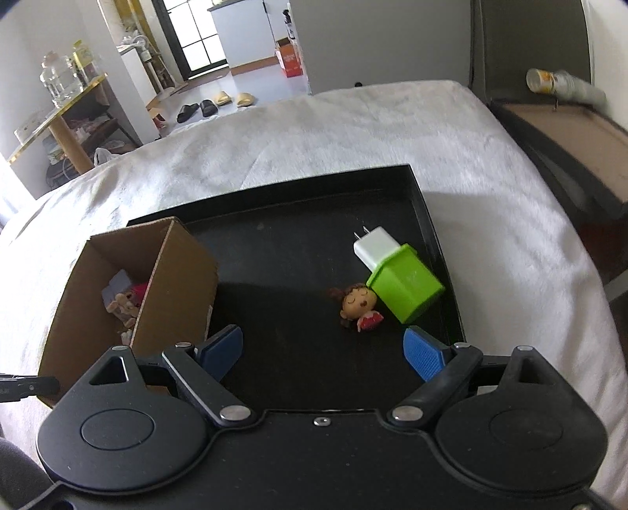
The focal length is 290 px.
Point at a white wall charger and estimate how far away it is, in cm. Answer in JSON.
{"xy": [375, 247], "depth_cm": 28.1}
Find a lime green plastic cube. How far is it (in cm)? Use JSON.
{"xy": [404, 288], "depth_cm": 22.3}
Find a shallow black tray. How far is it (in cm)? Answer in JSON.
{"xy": [298, 220], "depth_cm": 34.5}
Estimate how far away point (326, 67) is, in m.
1.28
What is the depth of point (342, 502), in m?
0.03
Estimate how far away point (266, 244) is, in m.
0.33
